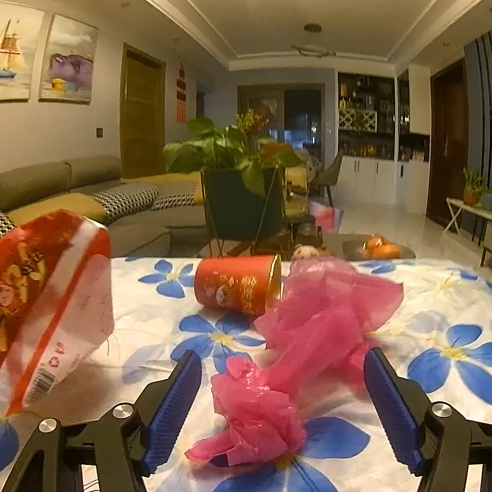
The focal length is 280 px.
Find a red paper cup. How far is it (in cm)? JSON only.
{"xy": [248, 285], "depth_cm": 27.1}
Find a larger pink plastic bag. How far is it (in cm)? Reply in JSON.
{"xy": [324, 314], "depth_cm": 16.8}
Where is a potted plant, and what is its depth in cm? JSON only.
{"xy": [472, 175], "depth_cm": 219.5}
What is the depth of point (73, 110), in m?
1.454
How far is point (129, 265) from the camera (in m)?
0.390
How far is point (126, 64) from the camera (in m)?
1.878
